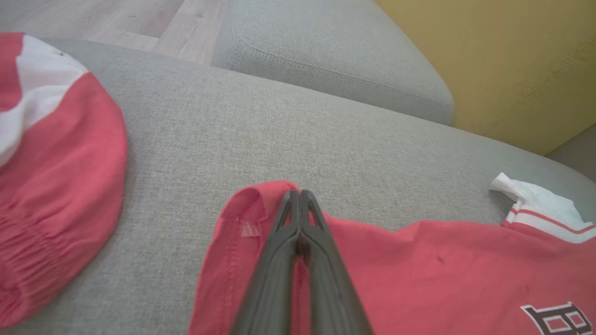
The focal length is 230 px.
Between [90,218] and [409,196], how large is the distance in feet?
0.716

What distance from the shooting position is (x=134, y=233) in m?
0.119

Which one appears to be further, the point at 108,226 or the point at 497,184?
the point at 497,184

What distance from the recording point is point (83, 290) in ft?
0.323

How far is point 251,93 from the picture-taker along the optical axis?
9.21 inches

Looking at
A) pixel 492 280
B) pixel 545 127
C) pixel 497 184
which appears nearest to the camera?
pixel 492 280

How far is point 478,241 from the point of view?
7.02 inches

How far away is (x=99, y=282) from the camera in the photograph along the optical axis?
10.2 centimetres

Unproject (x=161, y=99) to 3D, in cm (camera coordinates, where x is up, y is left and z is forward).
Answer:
(6.5, 11.4, 18.7)

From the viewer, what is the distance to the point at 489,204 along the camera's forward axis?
0.226 metres

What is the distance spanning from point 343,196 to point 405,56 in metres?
0.506

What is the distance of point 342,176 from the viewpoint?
7.48 inches

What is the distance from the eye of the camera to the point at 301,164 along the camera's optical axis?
185 millimetres

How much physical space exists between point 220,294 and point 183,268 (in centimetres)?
2.7

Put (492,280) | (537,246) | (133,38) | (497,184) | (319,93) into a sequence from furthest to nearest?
(133,38) > (319,93) > (497,184) > (537,246) > (492,280)

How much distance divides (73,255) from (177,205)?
5.1cm

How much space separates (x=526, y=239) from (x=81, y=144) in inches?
13.05

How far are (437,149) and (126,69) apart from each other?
34.0 centimetres

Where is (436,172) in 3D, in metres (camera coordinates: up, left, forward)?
(0.005, -0.144, 0.234)

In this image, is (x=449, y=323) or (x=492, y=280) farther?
(x=492, y=280)

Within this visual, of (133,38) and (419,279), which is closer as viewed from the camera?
(419,279)

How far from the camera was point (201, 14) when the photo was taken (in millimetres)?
1138

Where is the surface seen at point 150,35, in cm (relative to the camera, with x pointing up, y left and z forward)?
(57.2, 59.3, 88.5)
